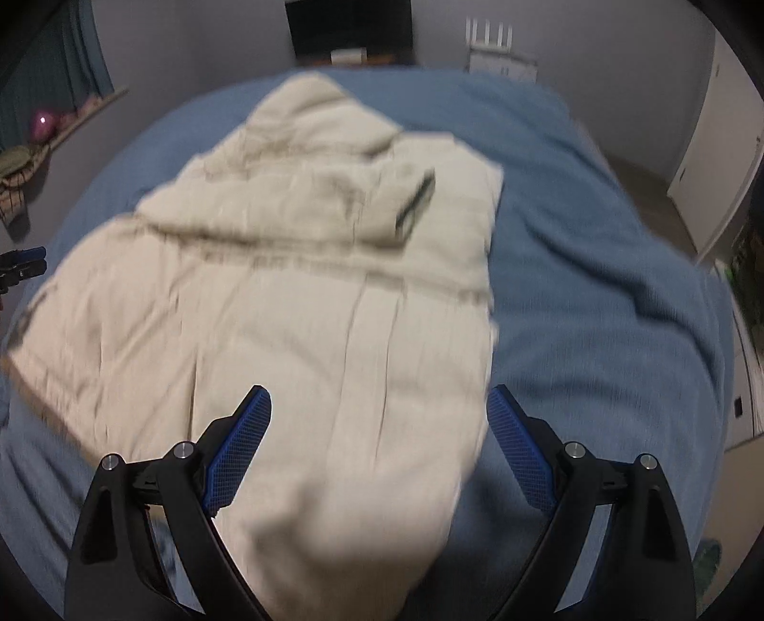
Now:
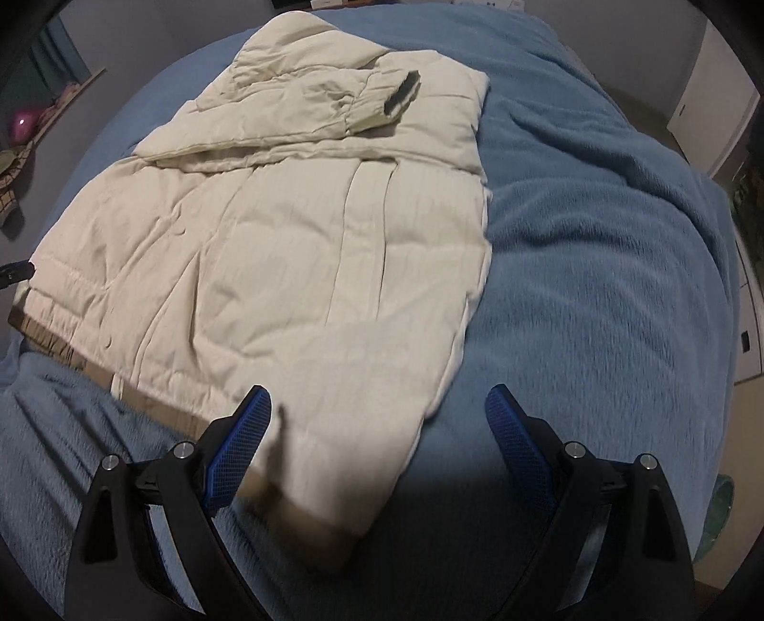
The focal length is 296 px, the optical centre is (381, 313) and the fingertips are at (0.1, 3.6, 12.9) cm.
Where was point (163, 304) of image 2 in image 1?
[159, 409]
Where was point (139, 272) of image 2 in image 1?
[135, 365]
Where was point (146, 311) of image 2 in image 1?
[142, 411]
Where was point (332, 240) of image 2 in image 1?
[333, 381]
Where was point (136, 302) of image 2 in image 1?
[132, 398]
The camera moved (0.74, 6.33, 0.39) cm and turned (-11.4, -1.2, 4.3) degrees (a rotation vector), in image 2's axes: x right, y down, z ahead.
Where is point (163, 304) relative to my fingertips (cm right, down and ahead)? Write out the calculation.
Same point in image 1: (159, 409)
Lens distortion: too large to triangulate
Estimated depth ≈ 20.5 cm
Right of the camera ≈ -18.9 cm
Down from the camera ≈ -0.8 cm
From the fingertips = (right, down, depth) - fingertips = (-18.9, -0.8, 20.5) - (0.1, 3.6, 12.9) = (-19.0, -4.4, 7.6) cm
Is that point where the fingertips would close? no
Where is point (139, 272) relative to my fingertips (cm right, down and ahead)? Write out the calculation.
Same point in image 1: (135, 365)
Lens distortion: too large to triangulate
Estimated depth ≈ 21.6 cm
Right of the camera ≈ -23.7 cm
Down from the camera ≈ -4.0 cm
From the fingertips = (right, down, depth) - fingertips = (-23.7, -4.0, 21.6) - (0.1, 3.6, 12.9) = (-23.8, -7.6, 8.7) cm
Is that point where the fingertips would close? no
